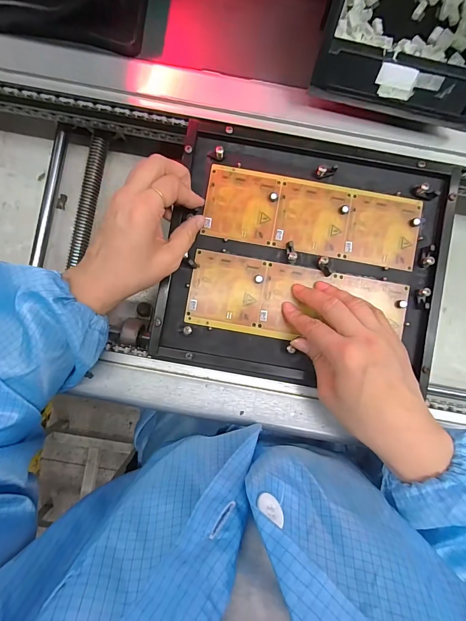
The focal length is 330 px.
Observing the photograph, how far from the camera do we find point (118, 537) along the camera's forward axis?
0.197 metres

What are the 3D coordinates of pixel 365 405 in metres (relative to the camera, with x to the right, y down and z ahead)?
(0.099, 0.072, 0.245)

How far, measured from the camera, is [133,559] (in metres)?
0.189

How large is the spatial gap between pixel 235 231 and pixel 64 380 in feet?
0.683

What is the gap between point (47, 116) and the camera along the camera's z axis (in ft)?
1.177

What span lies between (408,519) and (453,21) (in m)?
0.440

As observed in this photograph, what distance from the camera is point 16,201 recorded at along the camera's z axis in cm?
42.6

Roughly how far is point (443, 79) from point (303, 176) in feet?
0.430

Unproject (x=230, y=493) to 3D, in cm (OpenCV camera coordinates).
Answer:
(-0.2, 11.5, 20.4)

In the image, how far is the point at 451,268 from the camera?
43.7 centimetres

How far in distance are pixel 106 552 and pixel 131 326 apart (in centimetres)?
23.2

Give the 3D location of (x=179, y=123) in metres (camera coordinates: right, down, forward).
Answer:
(-0.054, -0.190, 0.332)

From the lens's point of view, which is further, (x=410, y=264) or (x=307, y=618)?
(x=410, y=264)

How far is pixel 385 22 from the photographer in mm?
310

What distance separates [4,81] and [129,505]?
1.318ft

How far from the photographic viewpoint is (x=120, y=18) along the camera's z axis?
0.950 ft

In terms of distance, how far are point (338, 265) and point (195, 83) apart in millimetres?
231

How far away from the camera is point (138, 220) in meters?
0.254

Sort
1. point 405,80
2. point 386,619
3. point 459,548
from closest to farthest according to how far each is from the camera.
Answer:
point 386,619 → point 459,548 → point 405,80

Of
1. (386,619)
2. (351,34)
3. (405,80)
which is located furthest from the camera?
(351,34)

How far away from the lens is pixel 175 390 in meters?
0.312
